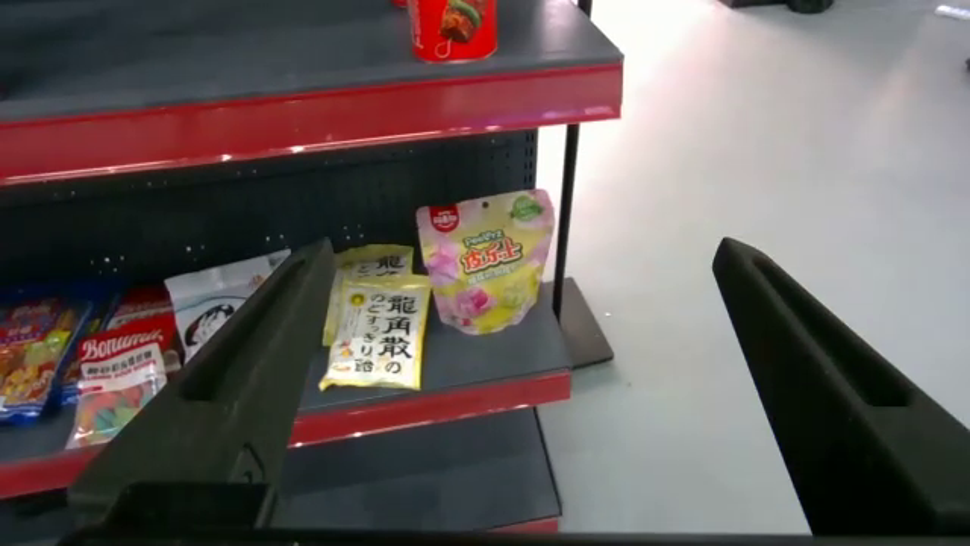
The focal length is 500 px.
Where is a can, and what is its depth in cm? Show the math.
Pixel: (452, 23)
Edges: (413, 31), (496, 31)
Size in pixels = 496 - 413 = 83 px
Actual size: about 5.9 cm
Depth = focal length * actual size / size in pixels = 500 * 5.9 / 83 = 35.5 cm
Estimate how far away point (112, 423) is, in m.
0.610
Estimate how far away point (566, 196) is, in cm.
100.2
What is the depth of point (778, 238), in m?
1.664
